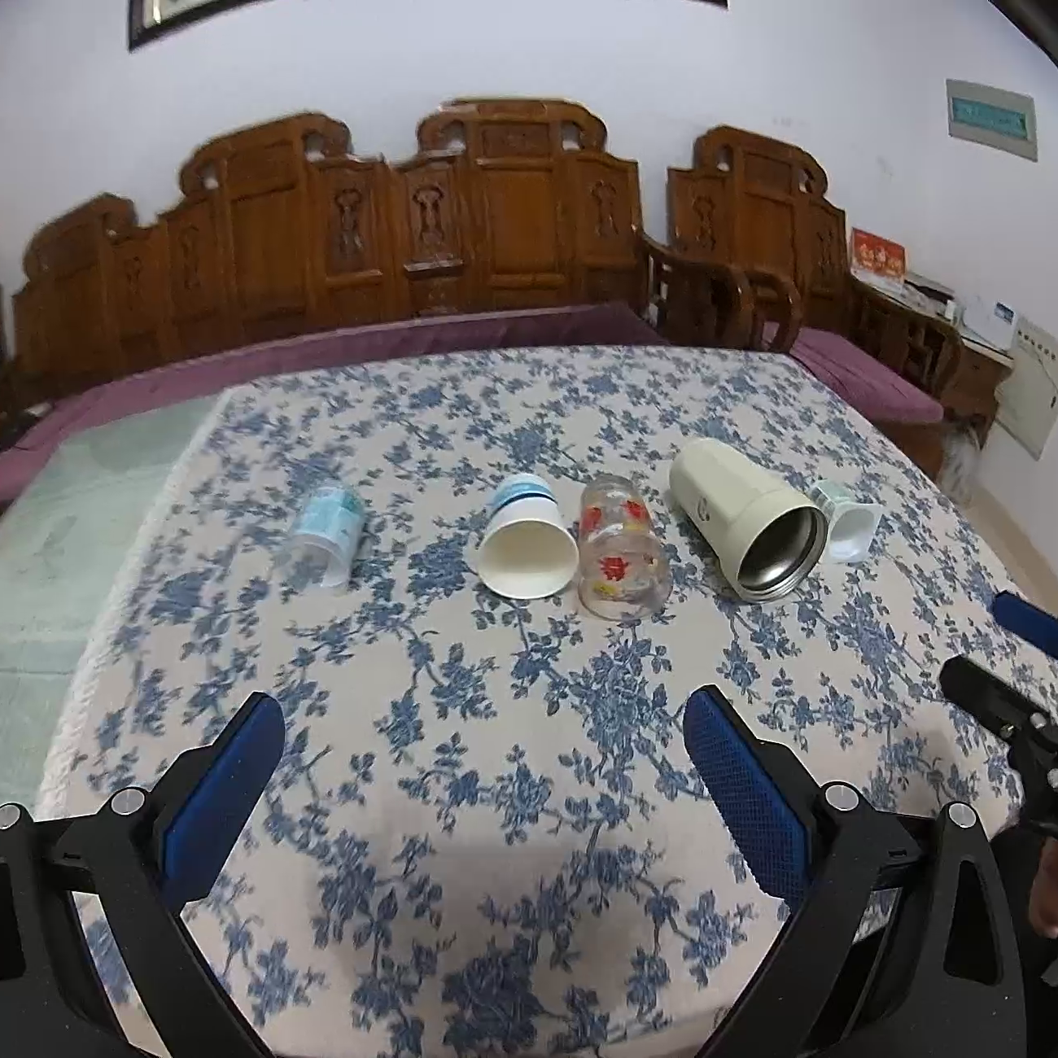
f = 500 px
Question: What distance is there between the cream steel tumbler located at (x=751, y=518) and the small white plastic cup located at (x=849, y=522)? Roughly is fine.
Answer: 15cm.

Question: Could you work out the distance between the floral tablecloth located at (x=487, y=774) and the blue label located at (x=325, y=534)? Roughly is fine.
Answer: 20cm.

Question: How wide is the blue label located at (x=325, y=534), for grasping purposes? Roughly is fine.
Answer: 5cm.

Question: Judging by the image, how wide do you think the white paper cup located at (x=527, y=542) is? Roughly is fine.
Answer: 7cm.

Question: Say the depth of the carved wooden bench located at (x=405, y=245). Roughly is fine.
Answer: 115cm.

